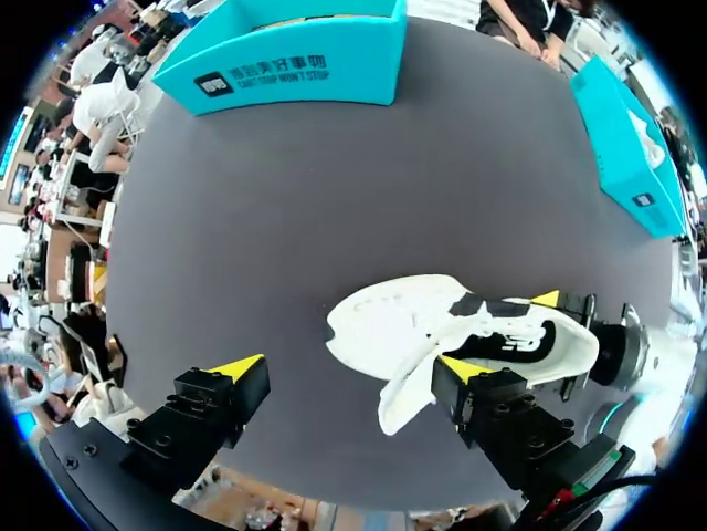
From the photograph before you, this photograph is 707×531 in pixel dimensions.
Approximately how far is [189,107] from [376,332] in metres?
0.468

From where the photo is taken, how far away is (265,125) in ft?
0.912

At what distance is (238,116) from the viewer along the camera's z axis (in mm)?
284

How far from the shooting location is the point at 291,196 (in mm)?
272

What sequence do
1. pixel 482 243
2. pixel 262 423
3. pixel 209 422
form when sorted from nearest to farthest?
pixel 209 422 → pixel 482 243 → pixel 262 423

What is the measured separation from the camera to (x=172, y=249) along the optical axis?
29.4 centimetres

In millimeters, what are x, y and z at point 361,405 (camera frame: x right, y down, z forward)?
(13, 169, 259)

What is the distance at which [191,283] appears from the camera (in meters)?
0.288

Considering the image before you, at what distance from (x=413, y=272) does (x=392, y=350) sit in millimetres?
94

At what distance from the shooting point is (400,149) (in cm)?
25.8

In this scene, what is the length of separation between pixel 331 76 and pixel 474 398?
328 millimetres

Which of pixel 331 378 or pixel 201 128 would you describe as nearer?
pixel 331 378

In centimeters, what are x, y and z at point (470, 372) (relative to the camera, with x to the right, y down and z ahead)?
(4.9, 4.2, 8.1)

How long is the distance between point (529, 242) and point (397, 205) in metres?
0.185

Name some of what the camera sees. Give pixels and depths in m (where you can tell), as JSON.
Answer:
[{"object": "shoe", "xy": [388, 321], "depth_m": 0.204}, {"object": "tongue", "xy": [407, 391]}]

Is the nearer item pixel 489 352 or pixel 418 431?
pixel 489 352

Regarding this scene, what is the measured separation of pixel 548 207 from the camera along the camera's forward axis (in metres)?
0.234

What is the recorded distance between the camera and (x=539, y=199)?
236 millimetres
